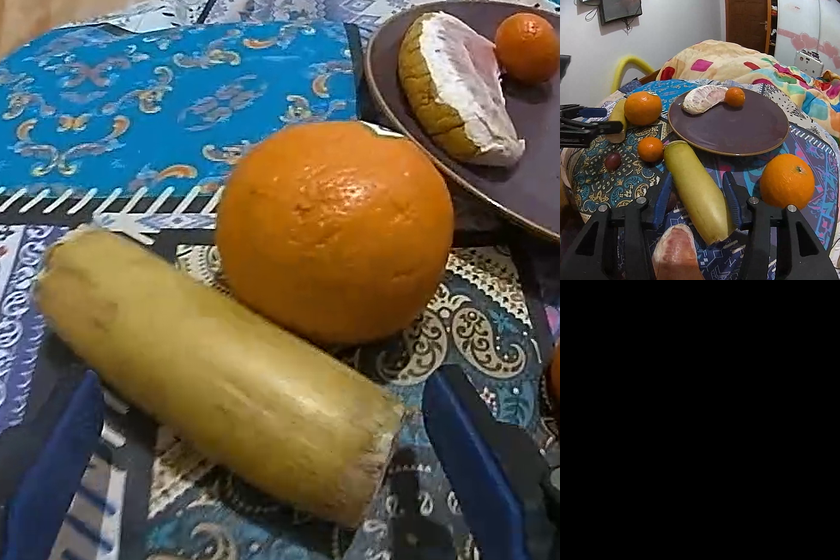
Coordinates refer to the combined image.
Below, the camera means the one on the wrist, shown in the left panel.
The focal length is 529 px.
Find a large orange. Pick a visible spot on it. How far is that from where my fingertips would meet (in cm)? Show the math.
Where the fingertips would meet: at (263, 373), depth ~ 13.1 cm
Large orange: at (335, 232), depth ~ 12.1 cm
Ahead = object depth - fingertip depth = 12.1 - 13.1 = -1.0 cm
Right of the fingertips ~ 1.6 cm
Down from the fingertips ~ -3.5 cm
Distance = sqrt(ahead**2 + right**2 + down**2) = sqrt((-1.0)**2 + 1.6**2 + (-3.5)**2) = 4.0 cm
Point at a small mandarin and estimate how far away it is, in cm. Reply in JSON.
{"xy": [526, 48], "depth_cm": 22.0}
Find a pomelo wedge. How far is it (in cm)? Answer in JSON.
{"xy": [451, 95], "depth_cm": 18.8}
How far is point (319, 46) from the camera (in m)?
0.252
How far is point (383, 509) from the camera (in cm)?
12.2
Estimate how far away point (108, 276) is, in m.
0.131
